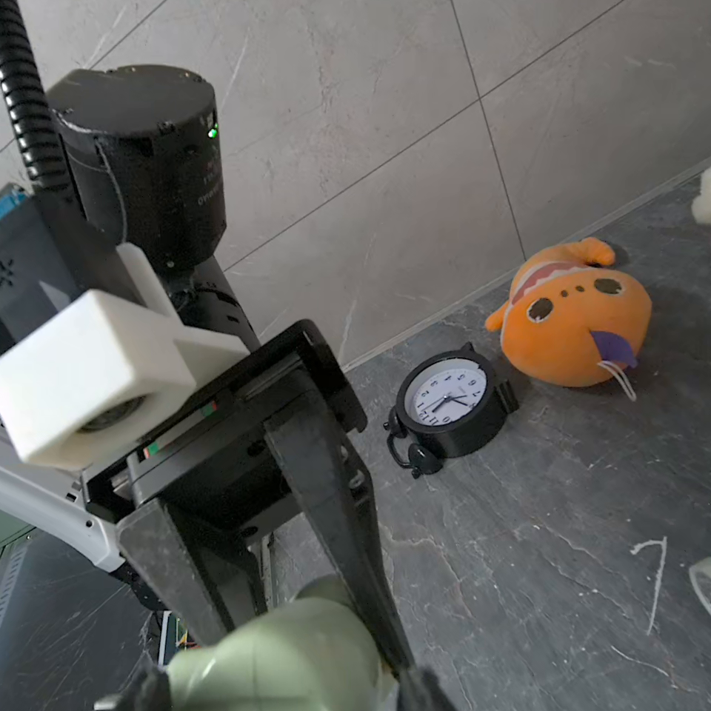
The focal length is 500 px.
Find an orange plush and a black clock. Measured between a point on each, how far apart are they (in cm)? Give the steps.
Orange plush: at (571, 322), depth ~ 41.5 cm
Black clock: at (452, 409), depth ~ 49.9 cm
Gap across the image ~ 9.9 cm
Depth gap = 49.9 - 41.5 = 8.4 cm
Distance = sqrt(gap across the image**2 + depth gap**2) = sqrt(9.9**2 + 8.4**2) = 13.0 cm
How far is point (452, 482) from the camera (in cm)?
48.5
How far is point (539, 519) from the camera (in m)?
0.418
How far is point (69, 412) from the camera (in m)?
0.095
